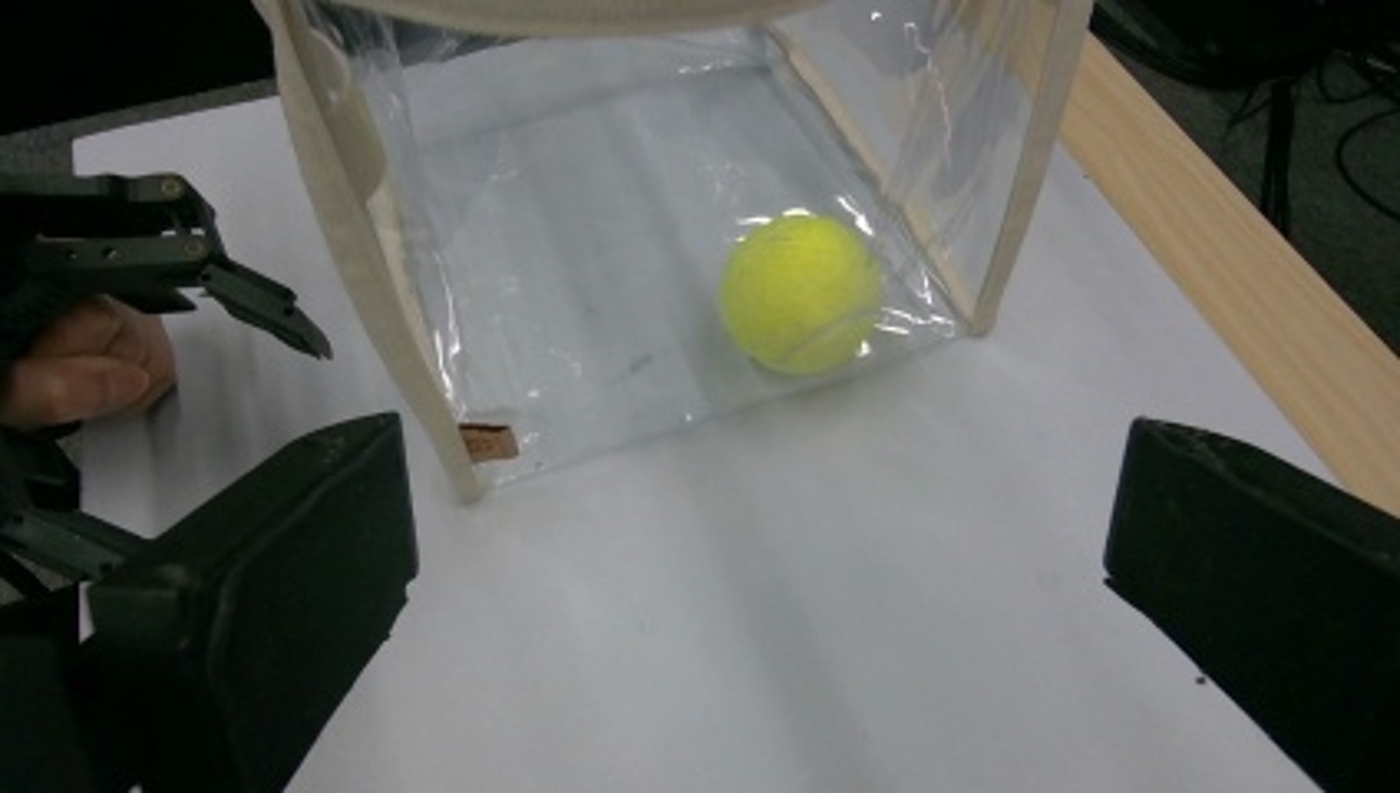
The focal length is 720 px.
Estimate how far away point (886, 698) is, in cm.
26.2
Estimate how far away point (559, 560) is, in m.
0.28
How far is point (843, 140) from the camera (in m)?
0.39
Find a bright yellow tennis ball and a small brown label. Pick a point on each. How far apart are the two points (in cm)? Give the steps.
Bright yellow tennis ball: at (800, 289), depth ~ 27.3 cm
Small brown label: at (487, 437), depth ~ 25.3 cm
Offset across the image ~ 12.6 cm
Depth offset = 27.3 - 25.3 = 2.0 cm
Straight-line distance = sqrt(offset across the image**2 + depth offset**2) = sqrt(12.6**2 + 2.0**2) = 12.8 cm
